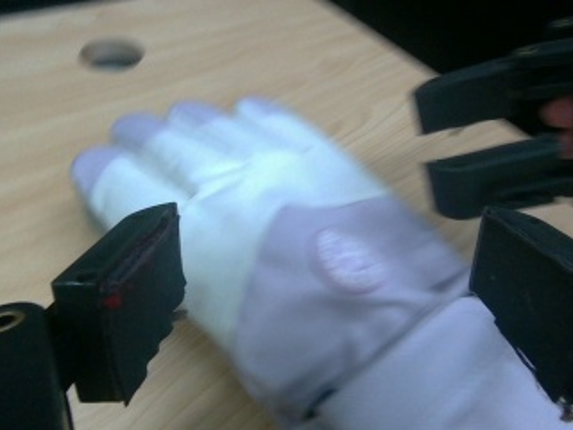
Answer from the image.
[request] How far from the camera would you say point (274, 233) is, in mm? Digits only.
[reply] 144
[request] How far from the camera would you say the white padded glove at (289, 233) is, in mm? Digits only.
[reply] 143
[request] How far from the camera would you say point (393, 219) is, in mm? Digits only.
[reply] 170
[request] How far from the camera would you say point (278, 384) is, in mm? Digits only.
[reply] 135
[request] How far from the camera would you say point (364, 235) is, in mm? Digits only.
[reply] 156
